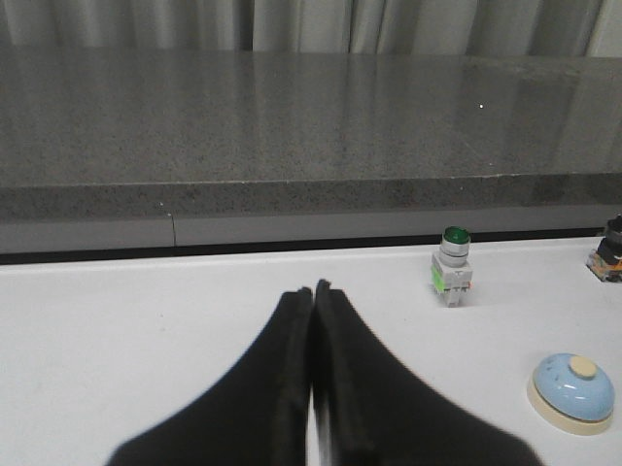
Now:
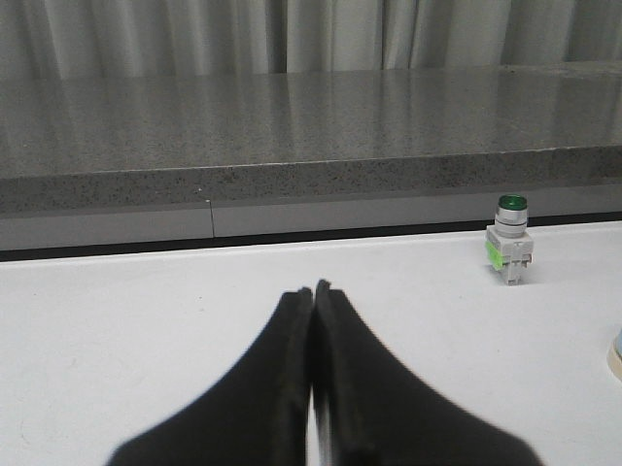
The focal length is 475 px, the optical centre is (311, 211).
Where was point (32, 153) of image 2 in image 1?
out of view
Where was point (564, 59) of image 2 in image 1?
[526, 51]
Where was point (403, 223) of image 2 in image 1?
[358, 236]
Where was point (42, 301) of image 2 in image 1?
[3, 315]
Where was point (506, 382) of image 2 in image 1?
hidden
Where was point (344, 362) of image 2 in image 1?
on the gripper
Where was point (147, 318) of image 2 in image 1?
[108, 337]
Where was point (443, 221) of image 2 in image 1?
[395, 236]
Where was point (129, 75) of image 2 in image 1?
[87, 44]
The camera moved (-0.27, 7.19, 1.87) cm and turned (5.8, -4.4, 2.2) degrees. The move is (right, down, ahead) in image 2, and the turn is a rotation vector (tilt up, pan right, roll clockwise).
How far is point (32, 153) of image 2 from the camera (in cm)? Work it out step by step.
Same point in image 1: out of view, so can't triangulate
Depth ≈ 54.2 cm
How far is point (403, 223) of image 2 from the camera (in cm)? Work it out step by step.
Same point in image 1: (358, 236)
Lens distortion: small
Without the rotation = (358, 236) rotated by (-5.8, 4.4, -2.2) degrees = (398, 283)
Shift in y = 283 - 223 = 60 px
Pixels from centre = 283 - 211 = 72 px
Depth = (focal length * move down - pixels from centre * move ahead) / shift = (475 * 7.19 - 72 * 1.87) / 60 = (3415.25 - 134.64) / 60 = 3280.61 / 60 = 54.7 cm
